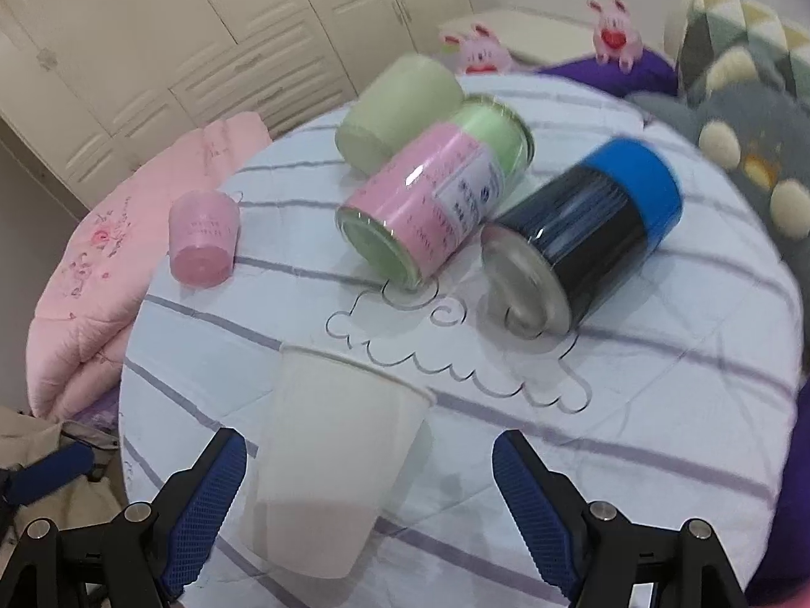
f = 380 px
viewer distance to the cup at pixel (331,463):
133 millimeters
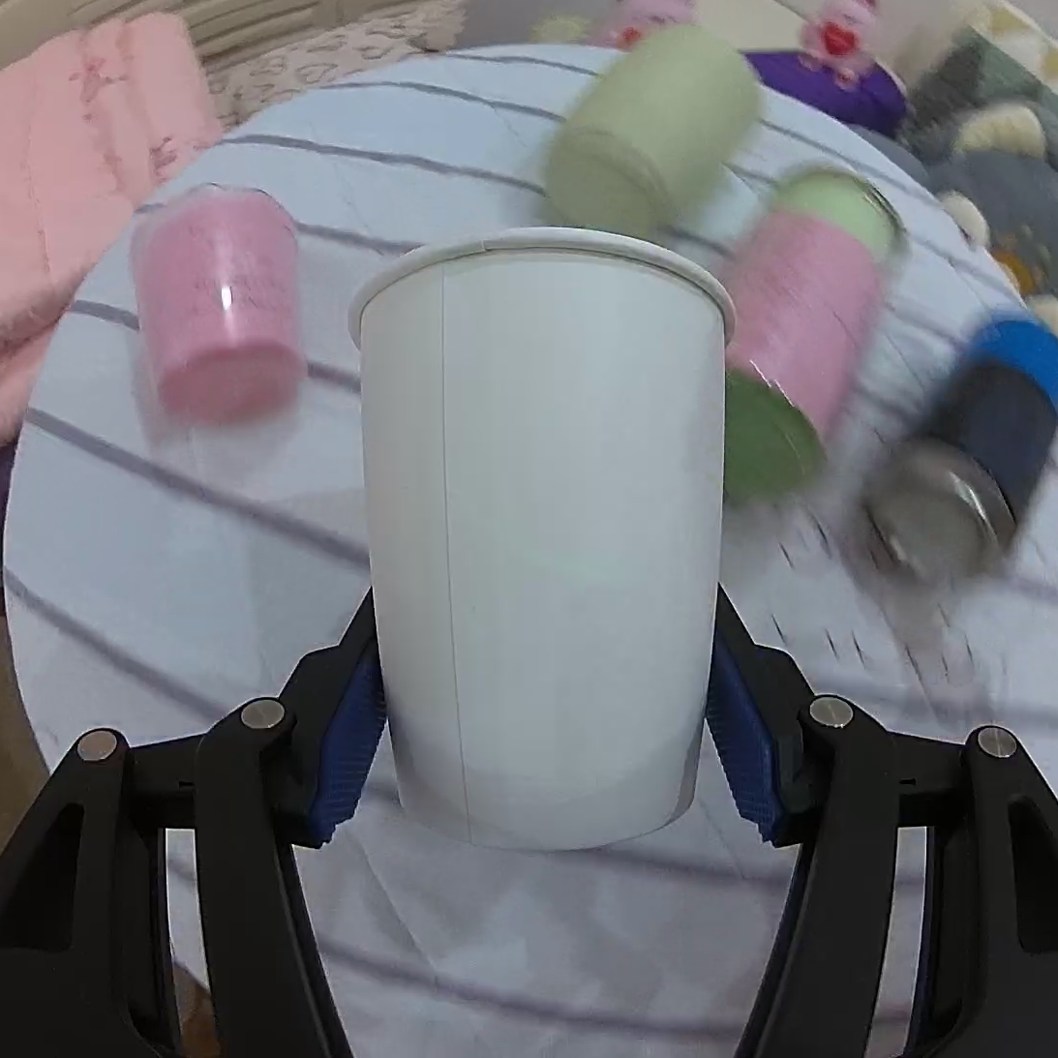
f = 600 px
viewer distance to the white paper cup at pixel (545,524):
84 millimeters
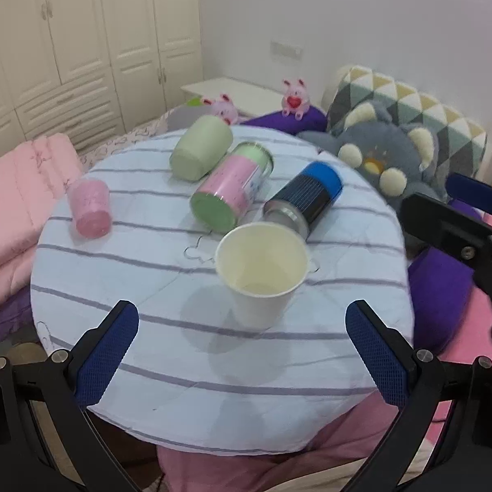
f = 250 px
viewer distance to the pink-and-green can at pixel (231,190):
293 millimeters
